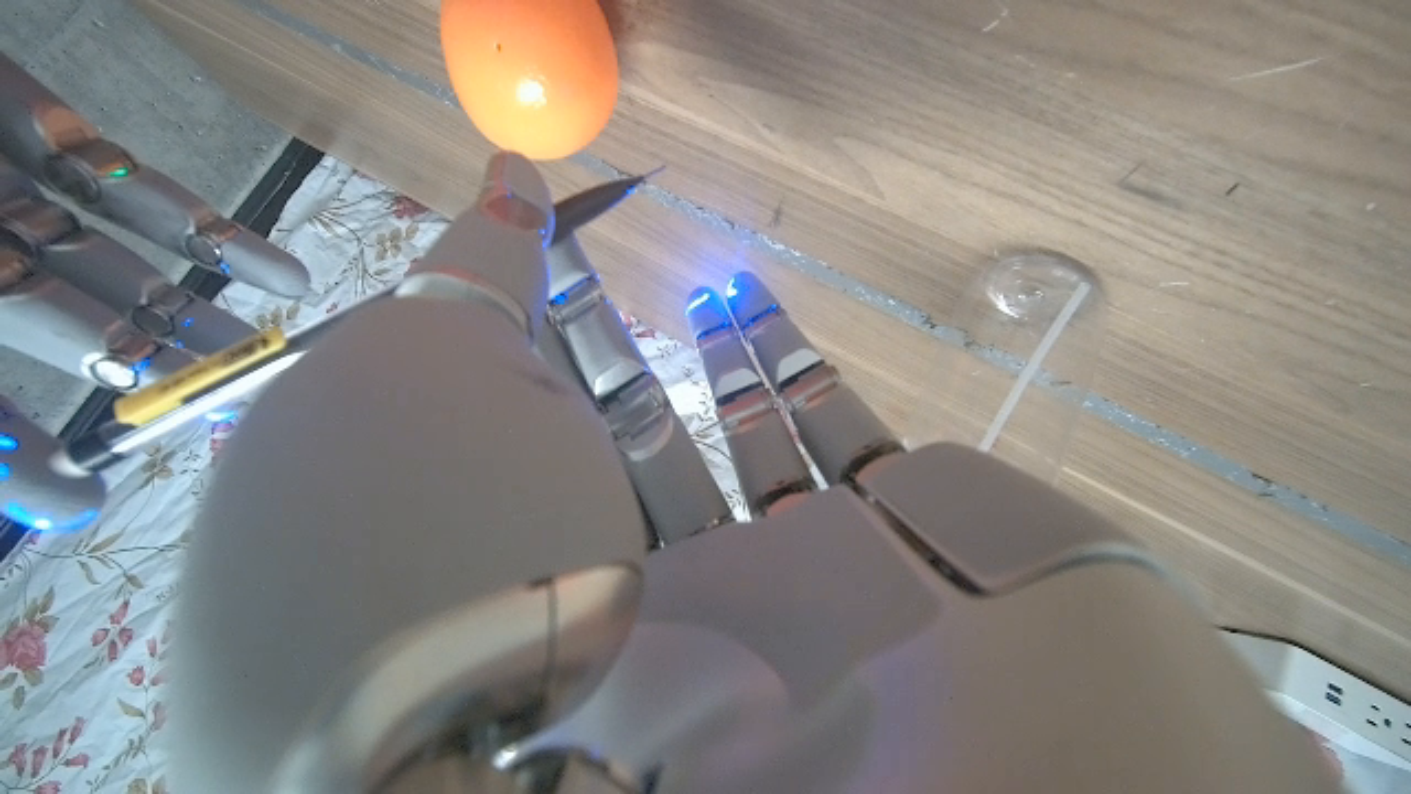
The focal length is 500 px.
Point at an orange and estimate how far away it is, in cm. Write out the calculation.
Pixel: (532, 56)
Endpoints: (453, 79), (618, 79)
Span in pixels = 618 - 453 = 165 px
Real span ≈ 7.0 cm
Depth = focal length · real span / span in pixels = 500 · 7.0 / 165 = 21.2 cm
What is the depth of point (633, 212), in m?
0.381
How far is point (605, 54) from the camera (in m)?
0.217
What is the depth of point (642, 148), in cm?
30.6
